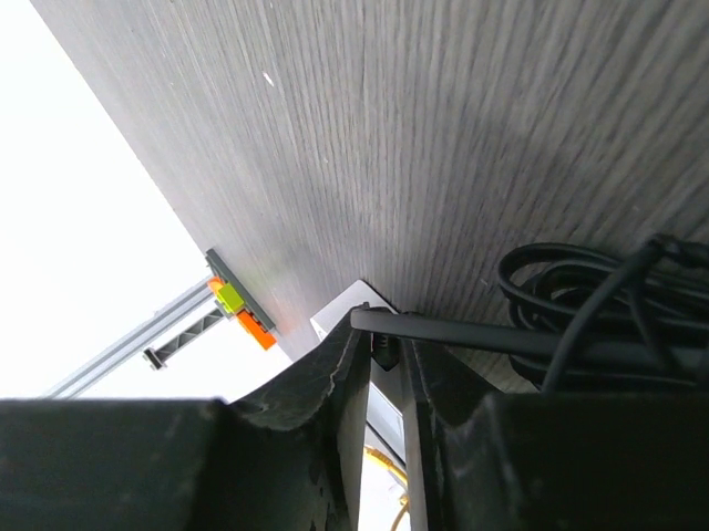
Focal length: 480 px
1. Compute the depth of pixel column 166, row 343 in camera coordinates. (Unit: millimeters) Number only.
636
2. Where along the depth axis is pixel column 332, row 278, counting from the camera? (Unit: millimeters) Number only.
202
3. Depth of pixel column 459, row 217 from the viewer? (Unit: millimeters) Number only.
89
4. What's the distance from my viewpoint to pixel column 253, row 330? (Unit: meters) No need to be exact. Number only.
0.63
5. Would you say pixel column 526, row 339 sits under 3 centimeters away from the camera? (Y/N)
N.
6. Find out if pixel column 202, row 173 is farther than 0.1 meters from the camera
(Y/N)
Y.
